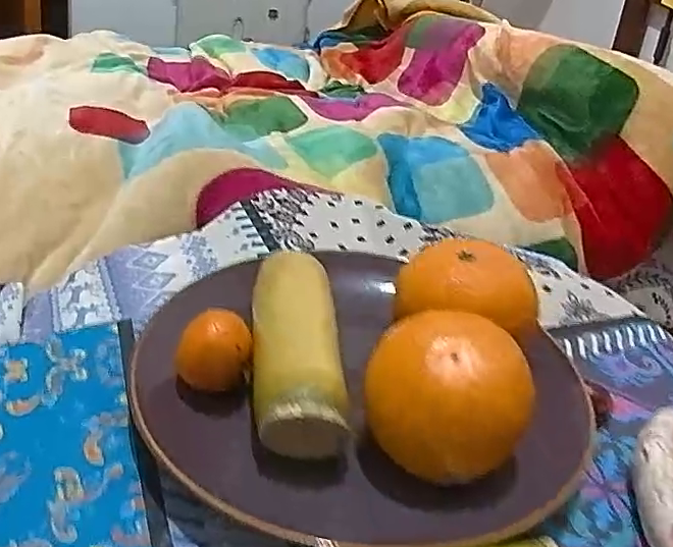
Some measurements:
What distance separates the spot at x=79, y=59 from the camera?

Its depth is about 0.787 m.

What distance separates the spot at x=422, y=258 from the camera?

Its depth is about 0.281 m.

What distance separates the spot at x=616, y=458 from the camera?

Its depth is about 0.262 m.

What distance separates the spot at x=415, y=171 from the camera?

Its depth is about 0.630 m.

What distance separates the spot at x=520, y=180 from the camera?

Its depth is about 0.641 m.

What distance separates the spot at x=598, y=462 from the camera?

Its depth is about 0.259 m.

